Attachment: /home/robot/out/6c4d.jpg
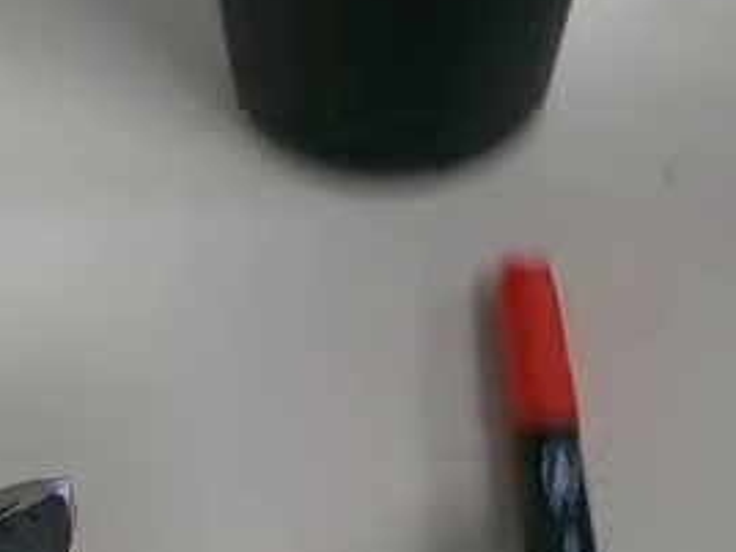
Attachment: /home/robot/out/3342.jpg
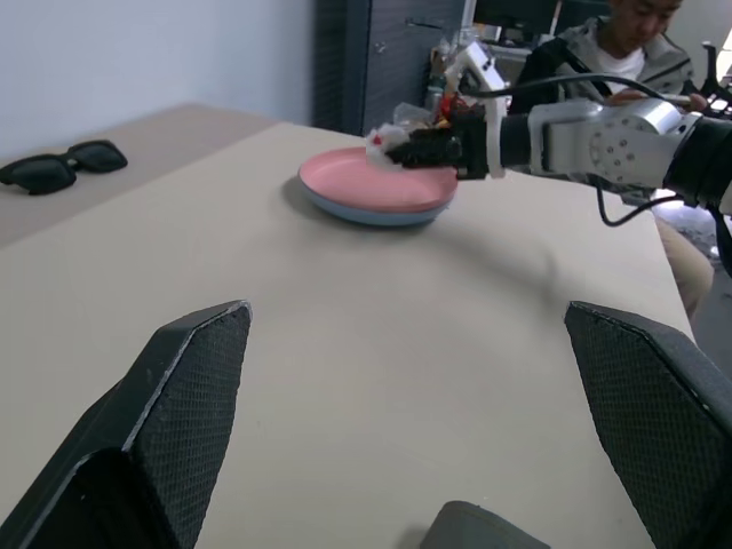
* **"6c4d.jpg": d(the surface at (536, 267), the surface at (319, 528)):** 6 cm
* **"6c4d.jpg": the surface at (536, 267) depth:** 18 cm
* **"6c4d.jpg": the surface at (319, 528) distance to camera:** 15 cm
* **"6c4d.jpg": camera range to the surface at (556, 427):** 16 cm
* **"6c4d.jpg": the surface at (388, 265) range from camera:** 19 cm
